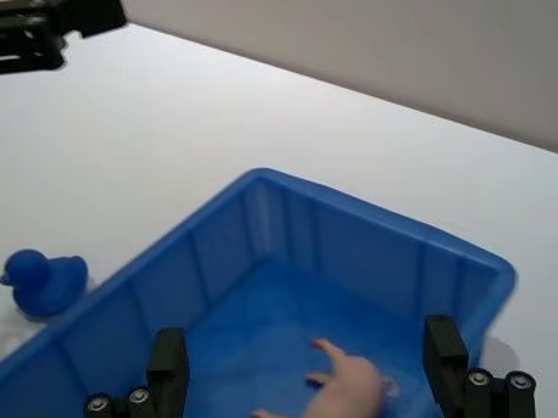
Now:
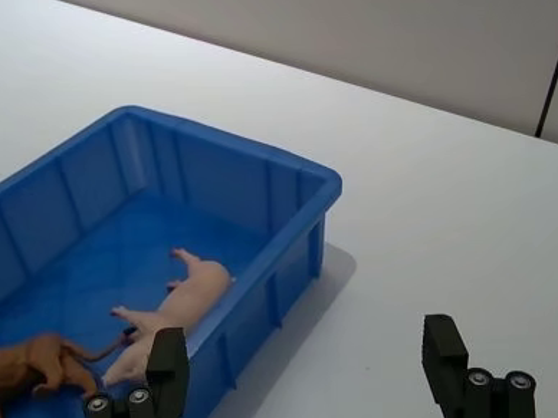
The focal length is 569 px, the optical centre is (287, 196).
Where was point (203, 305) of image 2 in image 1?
[355, 414]
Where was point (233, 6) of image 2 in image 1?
[355, 45]
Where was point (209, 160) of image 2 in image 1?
[351, 234]
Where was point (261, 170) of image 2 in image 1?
[413, 251]
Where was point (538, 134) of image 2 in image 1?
out of view
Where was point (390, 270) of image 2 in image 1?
out of view
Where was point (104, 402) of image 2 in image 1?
on the gripper
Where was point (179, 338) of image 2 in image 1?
on the gripper
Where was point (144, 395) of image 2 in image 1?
on the gripper
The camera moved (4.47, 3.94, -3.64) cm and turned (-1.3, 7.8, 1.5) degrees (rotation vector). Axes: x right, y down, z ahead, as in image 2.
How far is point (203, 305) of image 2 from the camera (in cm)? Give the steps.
In image 1: (355, 414)
Lens distortion: small
Corrected for the turn = (355, 414) rotated by (1.3, -7.8, -1.5) degrees = (282, 397)
Shift in y = 397 − 305 = 92 px
Pixels from centre = 397 − 196 = 201 px
Depth = (focal length × move down − pixels from centre × move ahead) ÷ shift = (569 × 3.94 − 201 × (-3.64)) ÷ 92 = (2241.86 − (-731.64)) ÷ 92 = 2973.5 ÷ 92 = 32.3 cm
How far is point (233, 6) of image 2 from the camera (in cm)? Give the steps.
In image 1: (355, 45)
Lens distortion: small
Corrected for the turn = (355, 45) rotated by (1.3, -7.8, -1.5) degrees = (273, 31)
Shift in x = 273 − 233 = 40 px
Pixels from centre = 273 − 287 = -14 px
Depth = (focal length × move right − pixels from centre × move ahead) ÷ shift = (569 × 4.47 − (-14) × (-3.64)) ÷ 40 = (2543.43 − 50.96) ÷ 40 = 2492.47 ÷ 40 = 62.3 cm
